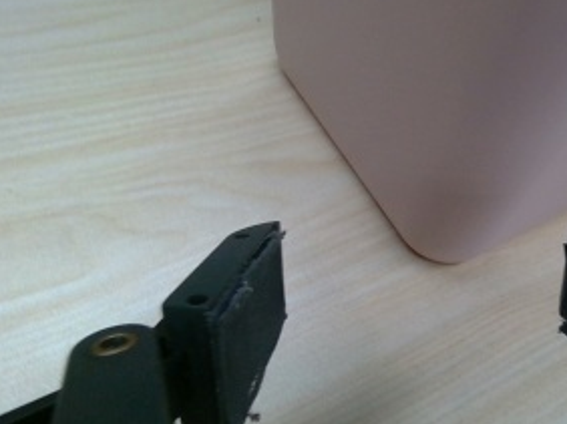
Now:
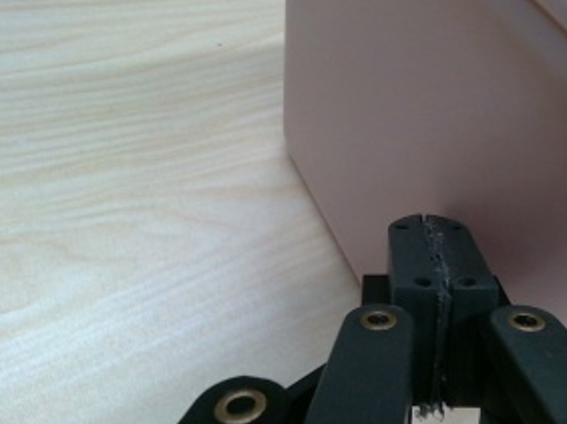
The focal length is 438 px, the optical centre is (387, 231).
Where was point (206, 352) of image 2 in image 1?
hidden
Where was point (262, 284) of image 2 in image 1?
[314, 258]
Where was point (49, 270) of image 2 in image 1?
[100, 242]
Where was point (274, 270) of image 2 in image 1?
[326, 244]
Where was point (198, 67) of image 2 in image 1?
[238, 43]
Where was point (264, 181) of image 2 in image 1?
[311, 156]
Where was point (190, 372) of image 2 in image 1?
hidden
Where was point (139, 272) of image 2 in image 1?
[190, 245]
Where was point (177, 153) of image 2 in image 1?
[222, 127]
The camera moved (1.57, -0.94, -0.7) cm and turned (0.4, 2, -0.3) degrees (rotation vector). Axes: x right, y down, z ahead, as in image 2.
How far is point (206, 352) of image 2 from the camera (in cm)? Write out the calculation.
Same point in image 1: hidden, so can't triangulate
Estimated depth ~ 14.9 cm
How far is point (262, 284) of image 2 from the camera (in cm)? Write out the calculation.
Same point in image 1: (314, 258)
Lens distortion: small
Without the rotation = (314, 258) rotated by (-0.4, -2, 0.3) degrees = (298, 261)
Disparity in x = 298 - 262 = 36 px
Pixels from centre = 298 - 387 = -89 px
Depth = (focal length * move right - pixels from centre * move ahead) / disparity = (438 * 1.57 - (-89) * (-0.7)) / 36 = (687.66 - 62.3) / 36 = 625.36 / 36 = 17.4 cm
